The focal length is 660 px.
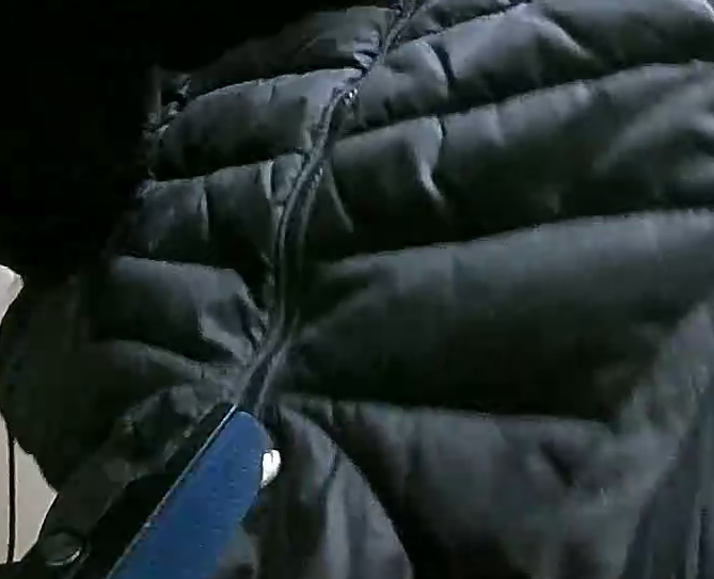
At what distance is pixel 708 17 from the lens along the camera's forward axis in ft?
0.420

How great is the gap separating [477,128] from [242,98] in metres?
0.117

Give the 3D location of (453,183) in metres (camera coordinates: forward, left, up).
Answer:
(0.161, -0.024, 0.026)

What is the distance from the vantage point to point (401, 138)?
17.9cm

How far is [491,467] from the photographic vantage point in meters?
0.130

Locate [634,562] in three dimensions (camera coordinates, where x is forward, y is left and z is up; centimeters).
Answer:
(10.2, -4.6, -5.0)

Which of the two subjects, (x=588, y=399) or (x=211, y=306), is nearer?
(x=588, y=399)

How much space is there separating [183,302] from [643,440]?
145 mm

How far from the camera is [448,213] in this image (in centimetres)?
16.0

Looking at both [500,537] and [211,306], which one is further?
[211,306]

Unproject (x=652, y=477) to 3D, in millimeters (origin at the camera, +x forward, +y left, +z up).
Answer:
(107, -52, -36)

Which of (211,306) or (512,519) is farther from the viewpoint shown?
(211,306)

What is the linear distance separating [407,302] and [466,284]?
0.016 m

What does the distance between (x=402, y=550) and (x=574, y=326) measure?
61mm

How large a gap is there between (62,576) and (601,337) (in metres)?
0.104

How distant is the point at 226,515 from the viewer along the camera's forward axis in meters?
0.102

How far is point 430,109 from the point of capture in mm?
179

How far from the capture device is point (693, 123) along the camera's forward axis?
123 mm

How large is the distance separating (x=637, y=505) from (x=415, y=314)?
0.068m

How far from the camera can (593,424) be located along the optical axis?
0.120 metres

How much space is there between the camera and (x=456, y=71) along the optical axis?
0.584 ft
